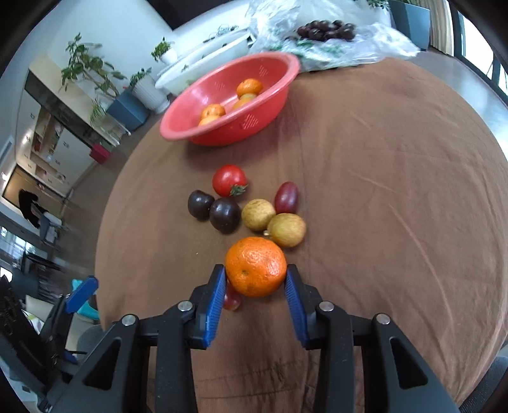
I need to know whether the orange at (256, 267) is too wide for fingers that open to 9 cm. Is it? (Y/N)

N

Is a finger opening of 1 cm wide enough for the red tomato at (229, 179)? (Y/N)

N

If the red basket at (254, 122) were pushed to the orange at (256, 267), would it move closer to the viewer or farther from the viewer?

closer

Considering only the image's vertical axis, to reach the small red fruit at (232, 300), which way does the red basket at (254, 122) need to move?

down

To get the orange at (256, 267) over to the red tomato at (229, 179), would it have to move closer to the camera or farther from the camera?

farther

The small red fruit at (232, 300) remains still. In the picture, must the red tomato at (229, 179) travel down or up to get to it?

down

